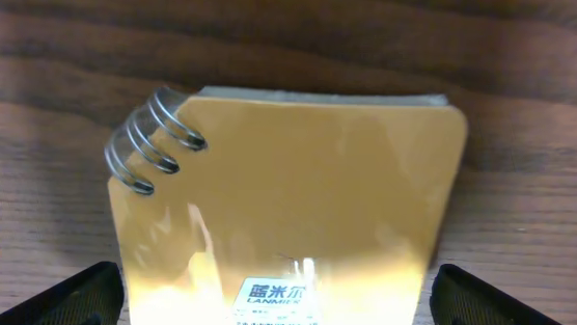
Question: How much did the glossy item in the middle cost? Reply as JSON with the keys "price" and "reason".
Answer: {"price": null, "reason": "The photo shows no price, so the cost can't be told from it."}

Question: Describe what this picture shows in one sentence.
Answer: A shiny tan object with metal rings at one corner and a printed label lies on a dark wood-grain surface, with two dark gripper fingertips at the bottom corners.

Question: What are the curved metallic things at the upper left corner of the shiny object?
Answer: They look like the rings of a wire spiral binding.

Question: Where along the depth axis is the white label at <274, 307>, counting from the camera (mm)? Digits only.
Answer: 87

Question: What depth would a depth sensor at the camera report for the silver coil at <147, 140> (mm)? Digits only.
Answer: 72

